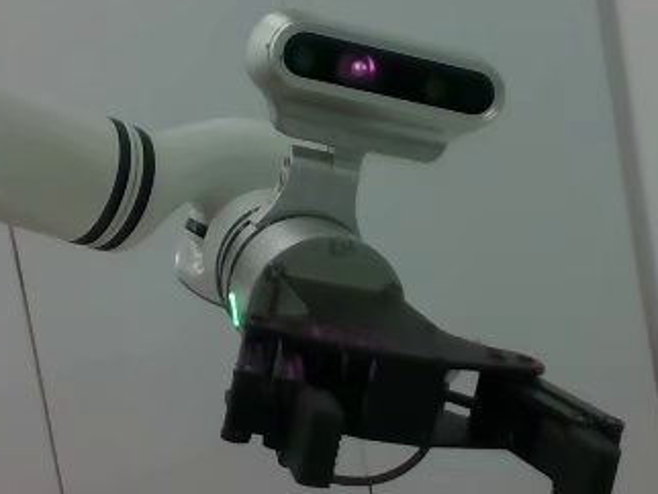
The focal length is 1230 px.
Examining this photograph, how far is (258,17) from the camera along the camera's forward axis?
146.8 centimetres

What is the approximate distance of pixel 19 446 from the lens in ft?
5.040

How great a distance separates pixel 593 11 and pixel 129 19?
1.797ft

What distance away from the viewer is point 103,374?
1523 mm

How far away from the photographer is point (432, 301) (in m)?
1.478

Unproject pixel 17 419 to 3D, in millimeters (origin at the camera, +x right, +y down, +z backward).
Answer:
(-378, 210, -1534)

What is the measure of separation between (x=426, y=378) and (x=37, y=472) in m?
1.171

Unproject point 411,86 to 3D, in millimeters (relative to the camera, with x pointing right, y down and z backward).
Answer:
(35, -67, -514)

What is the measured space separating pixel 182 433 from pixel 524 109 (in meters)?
0.569

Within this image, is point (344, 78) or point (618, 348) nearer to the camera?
point (344, 78)

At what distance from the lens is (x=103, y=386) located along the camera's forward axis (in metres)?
1.524

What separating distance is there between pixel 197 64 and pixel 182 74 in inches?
0.83

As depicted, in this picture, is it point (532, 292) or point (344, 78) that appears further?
point (532, 292)

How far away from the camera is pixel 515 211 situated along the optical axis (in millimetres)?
1457

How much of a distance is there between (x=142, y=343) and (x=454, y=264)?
1.284 feet

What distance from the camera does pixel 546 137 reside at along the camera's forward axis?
144.5 cm

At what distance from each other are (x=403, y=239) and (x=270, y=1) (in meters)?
0.325

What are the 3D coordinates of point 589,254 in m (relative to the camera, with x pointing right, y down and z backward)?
(0.308, 0.009, -1.452)

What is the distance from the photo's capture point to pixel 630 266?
56.98 inches

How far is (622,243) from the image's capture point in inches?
56.94
